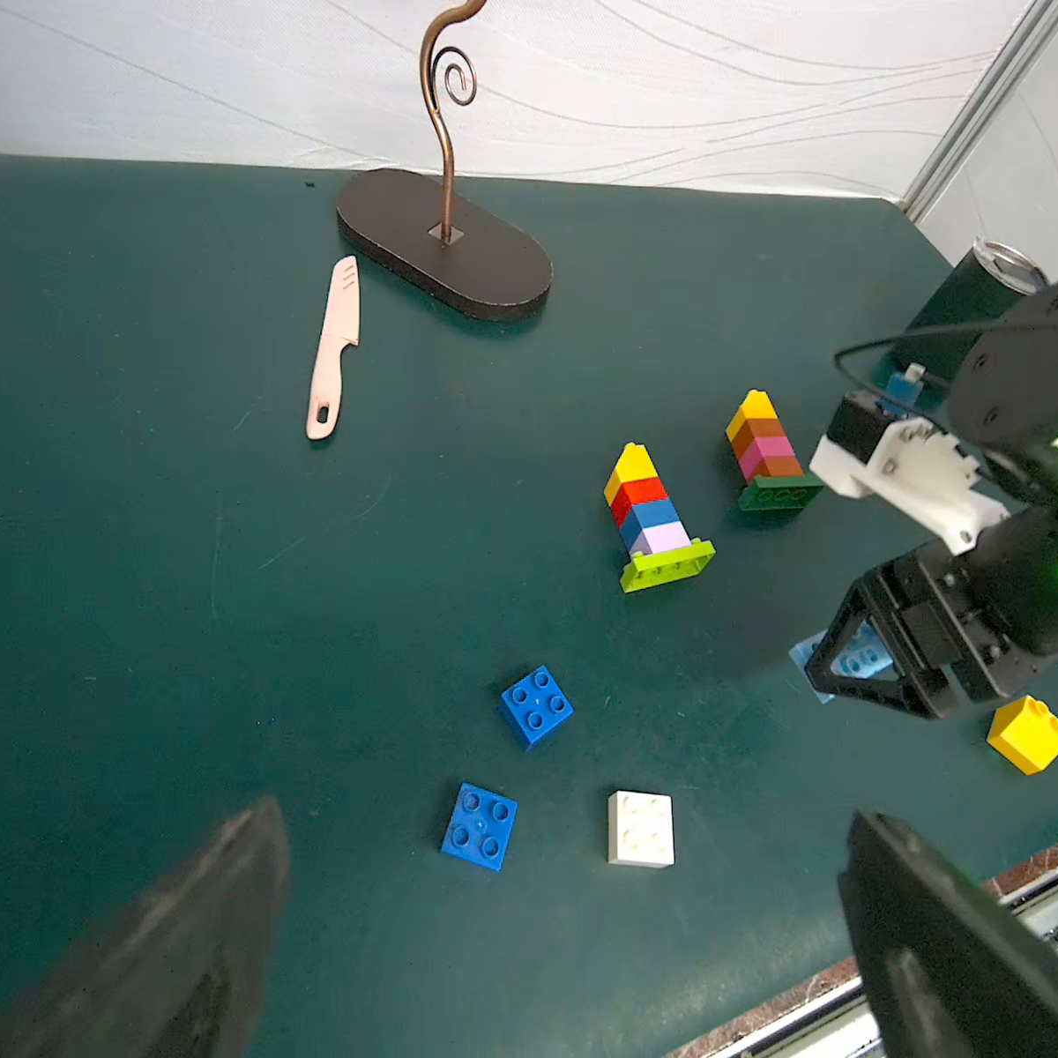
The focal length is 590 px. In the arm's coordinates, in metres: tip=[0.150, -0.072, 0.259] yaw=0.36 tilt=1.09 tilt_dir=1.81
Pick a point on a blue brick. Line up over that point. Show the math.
Blue brick: pixel (484, 813)
Going straight down, the gripper lands at: (455, 919)
Error right in the image ≈ 0.010 m
Error up in the image ≈ 0.043 m
Image right, in the arm's axes = (cos(yaw), sin(yaw)) = (cos(0.36), sin(0.36)) = (0.936, 0.352)
Image up, in the arm's axes = (-sin(yaw), cos(yaw)) = (-0.352, 0.936)
Move = error right × image right + error up × image up = 0.010 × (0.936, 0.352) + 0.043 × (-0.352, 0.936) = (-0.006, 0.044) m
New position = tip + move = (0.150, -0.072) + (-0.006, 0.044) = (0.144, -0.028) m
Length of the move = √((-0.006)² + 0.044²) = 0.044 m
Lined up before the move (within 0.02 m)? 0.044 ≥ 0.02, so no
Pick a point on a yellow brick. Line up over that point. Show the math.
Yellow brick: pixel (1031, 736)
Going straight down, the gripper lands at: (455, 919)
Error right in the image ≈ 0.373 m
Error up in the image ≈ 0.096 m
Image right, in the arm's axes = (cos(yaw), sin(yaw)) = (cos(0.36), sin(0.36)) = (0.936, 0.352)
Image up, in the arm's axes = (-sin(yaw), cos(yaw)) = (-0.352, 0.936)
Move = error right × image right + error up × image up = 0.373 × (0.936, 0.352) + 0.096 × (-0.352, 0.936) = (0.315, 0.221) m
New position = tip + move = (0.150, -0.072) + (0.315, 0.221) = (0.465, 0.149) m
Length of the move = √(0.315² + 0.221²) = 0.385 m
Lined up before the move (within 0.02 m)? 0.385 ≥ 0.02, so no
